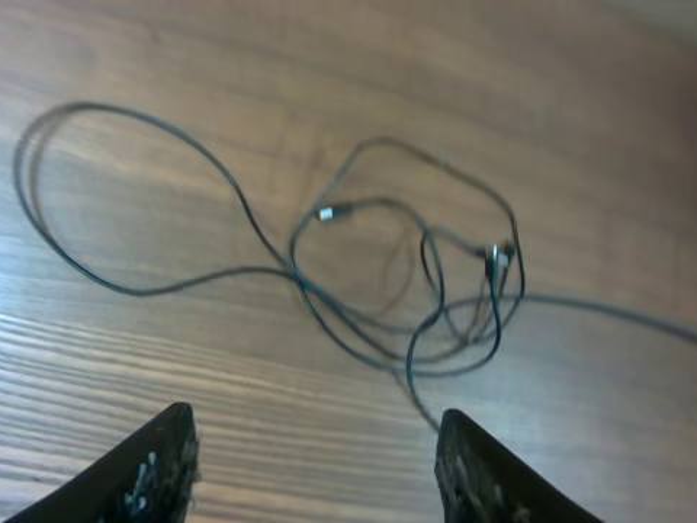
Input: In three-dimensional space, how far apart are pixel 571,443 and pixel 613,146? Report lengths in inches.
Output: Approx. 13.7 inches.
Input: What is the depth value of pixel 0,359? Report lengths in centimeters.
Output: Approx. 30.2 centimeters.
